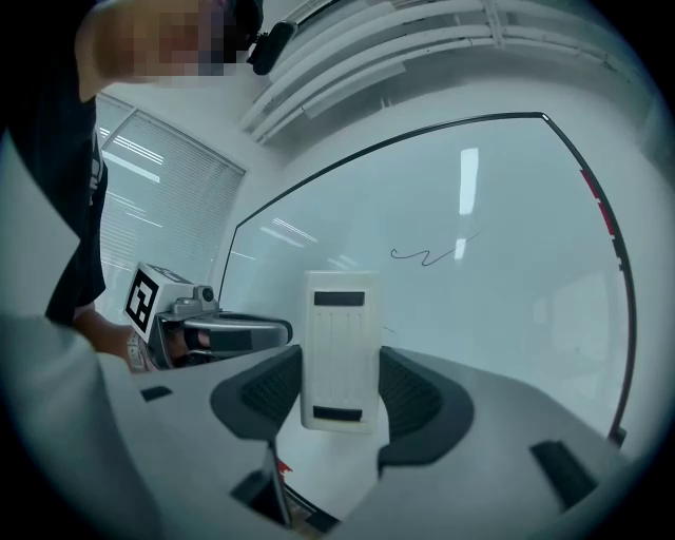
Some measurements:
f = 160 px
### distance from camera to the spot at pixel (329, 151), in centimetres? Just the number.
101.0

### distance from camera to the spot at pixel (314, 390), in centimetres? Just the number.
9.8

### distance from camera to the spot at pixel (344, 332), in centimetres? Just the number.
10.6

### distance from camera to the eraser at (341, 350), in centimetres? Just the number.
10.3

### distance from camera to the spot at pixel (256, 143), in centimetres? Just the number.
119.2

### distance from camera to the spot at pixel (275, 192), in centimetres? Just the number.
132.6

